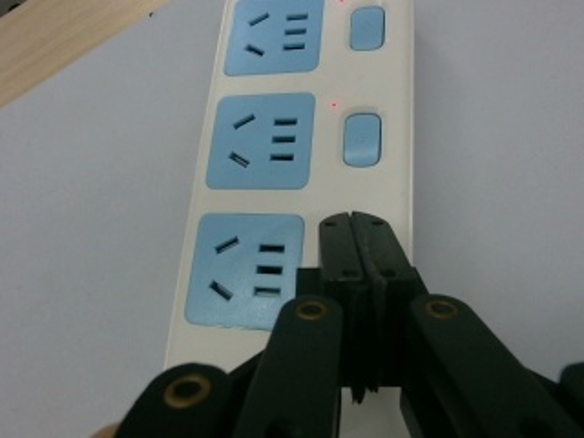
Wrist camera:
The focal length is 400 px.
Compute the depth of the surface at (353, 59) in camera coordinates. Answer in a sentence. -> The scene depth at the surface at (353, 59) is 5.1 inches.
How far away does the surface at (448, 274) sit from the point where this was shot? Answer in a sentence. -> In camera coordinates, the surface at (448, 274) has a depth of 5.2 inches.
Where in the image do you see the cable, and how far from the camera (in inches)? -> I don't see a cable.
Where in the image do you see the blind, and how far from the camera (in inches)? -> This image doesn't seem to have a blind in it.
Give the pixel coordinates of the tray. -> This photo doesn't show any tray.
Any strip in view? Answer yes or no. -> Yes
